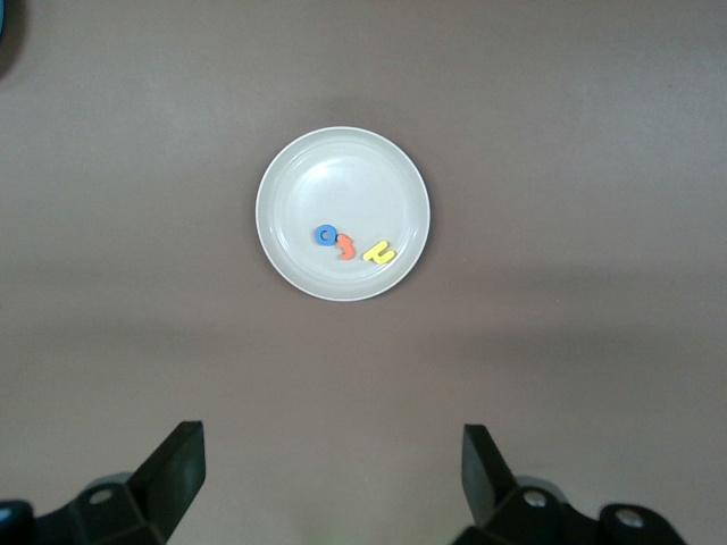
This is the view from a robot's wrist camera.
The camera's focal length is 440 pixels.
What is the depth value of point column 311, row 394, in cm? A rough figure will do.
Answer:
approx. 58 cm
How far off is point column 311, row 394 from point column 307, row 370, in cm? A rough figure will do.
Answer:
approx. 3 cm
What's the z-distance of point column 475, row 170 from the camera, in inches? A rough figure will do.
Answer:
approx. 20 in
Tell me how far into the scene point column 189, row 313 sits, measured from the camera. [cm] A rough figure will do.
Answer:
approx. 56 cm
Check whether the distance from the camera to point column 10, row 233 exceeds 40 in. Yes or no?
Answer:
no
